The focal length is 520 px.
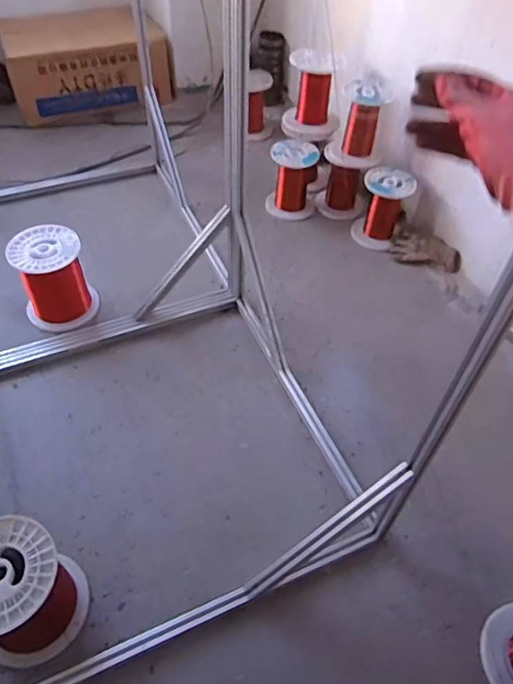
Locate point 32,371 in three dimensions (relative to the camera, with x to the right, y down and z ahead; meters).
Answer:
(-0.621, 0.081, 1.452)

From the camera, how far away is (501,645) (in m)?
1.051

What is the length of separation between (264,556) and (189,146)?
1746 mm

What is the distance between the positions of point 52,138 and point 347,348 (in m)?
1.609

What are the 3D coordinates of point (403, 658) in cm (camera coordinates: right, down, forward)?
(28.8, 62.2, 103.0)

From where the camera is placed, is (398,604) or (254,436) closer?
(398,604)

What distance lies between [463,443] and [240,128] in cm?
93.2

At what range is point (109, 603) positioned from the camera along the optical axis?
3.555 feet

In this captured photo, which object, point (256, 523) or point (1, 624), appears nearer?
point (1, 624)

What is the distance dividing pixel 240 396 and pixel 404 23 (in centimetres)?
127.8

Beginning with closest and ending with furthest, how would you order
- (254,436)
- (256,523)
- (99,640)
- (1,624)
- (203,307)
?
(1,624) → (99,640) → (256,523) → (254,436) → (203,307)

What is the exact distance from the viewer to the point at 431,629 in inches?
41.75

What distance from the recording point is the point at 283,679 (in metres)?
1.042

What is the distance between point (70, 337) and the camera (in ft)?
5.074

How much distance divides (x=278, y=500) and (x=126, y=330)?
0.687 meters

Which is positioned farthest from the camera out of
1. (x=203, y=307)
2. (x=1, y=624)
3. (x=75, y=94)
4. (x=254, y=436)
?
(x=75, y=94)

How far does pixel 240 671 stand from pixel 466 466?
2.250 ft

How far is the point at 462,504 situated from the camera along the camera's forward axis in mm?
1223

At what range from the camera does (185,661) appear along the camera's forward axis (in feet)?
3.327

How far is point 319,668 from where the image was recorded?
42.31 inches

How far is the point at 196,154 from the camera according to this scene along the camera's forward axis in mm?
2276

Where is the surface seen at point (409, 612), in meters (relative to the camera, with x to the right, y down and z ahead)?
(0.314, 0.556, 1.076)
